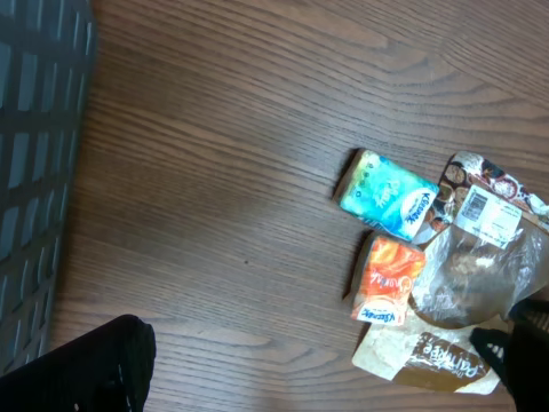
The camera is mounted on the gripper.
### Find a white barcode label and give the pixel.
(479, 208)

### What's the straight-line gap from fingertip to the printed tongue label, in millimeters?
not in this picture

